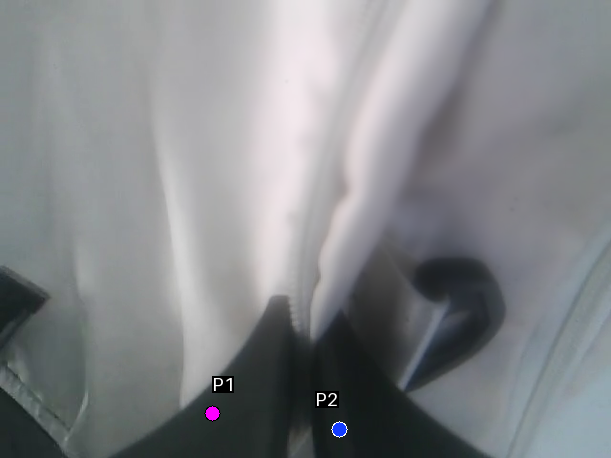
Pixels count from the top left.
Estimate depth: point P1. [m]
Roughly 0.068 m.
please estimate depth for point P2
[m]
Roughly 0.065 m.
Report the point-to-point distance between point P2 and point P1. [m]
Roughly 0.018 m.
